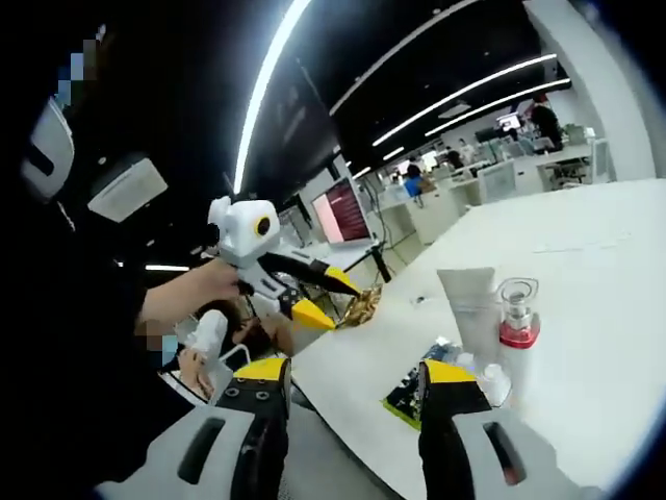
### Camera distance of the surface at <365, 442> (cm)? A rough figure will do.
Its depth is about 22 cm.

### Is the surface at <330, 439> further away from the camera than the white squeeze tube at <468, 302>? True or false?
True

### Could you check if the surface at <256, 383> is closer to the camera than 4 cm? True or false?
False

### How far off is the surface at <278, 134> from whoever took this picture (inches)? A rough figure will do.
Around 30 in.

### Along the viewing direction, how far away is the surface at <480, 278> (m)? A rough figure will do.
0.16 m.

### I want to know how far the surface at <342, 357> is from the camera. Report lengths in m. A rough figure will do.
Its depth is about 0.46 m.

